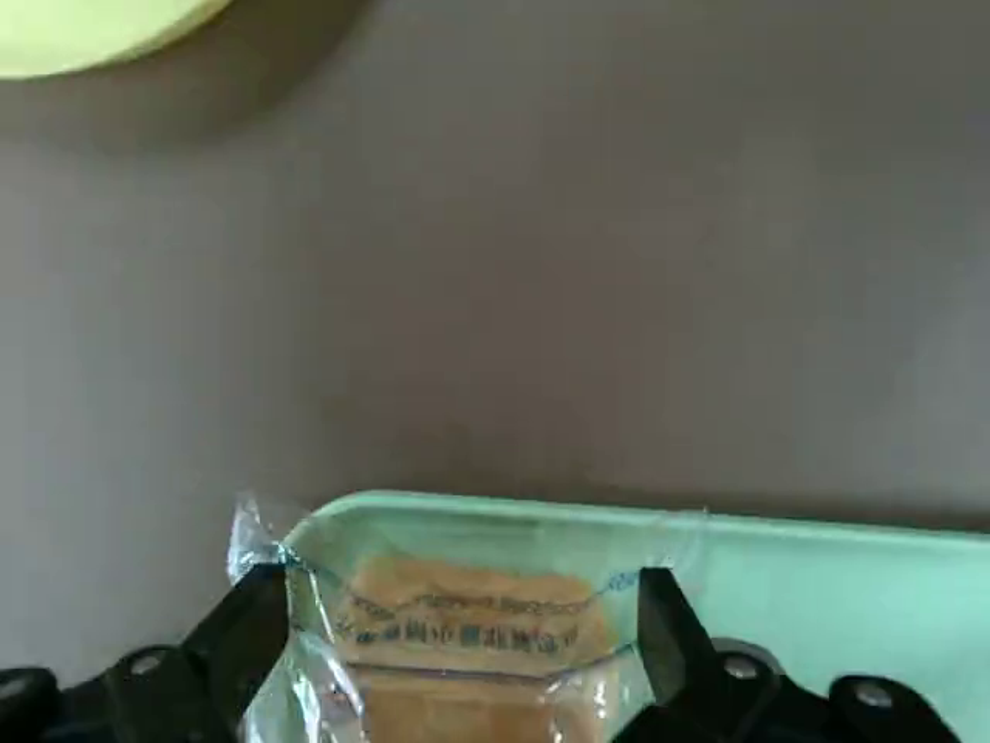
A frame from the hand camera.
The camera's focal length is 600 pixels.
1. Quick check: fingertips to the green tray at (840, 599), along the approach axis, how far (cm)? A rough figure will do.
~2 centimeters.
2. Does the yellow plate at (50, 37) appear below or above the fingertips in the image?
Above.
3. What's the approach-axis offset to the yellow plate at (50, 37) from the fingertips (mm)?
~13 millimeters.
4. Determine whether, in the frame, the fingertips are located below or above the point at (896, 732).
Above.
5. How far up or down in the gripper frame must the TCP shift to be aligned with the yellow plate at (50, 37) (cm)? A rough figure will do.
14 centimeters up.
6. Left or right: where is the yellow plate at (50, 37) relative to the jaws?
Left.
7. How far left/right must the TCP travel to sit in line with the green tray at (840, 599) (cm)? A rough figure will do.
11 centimeters right.
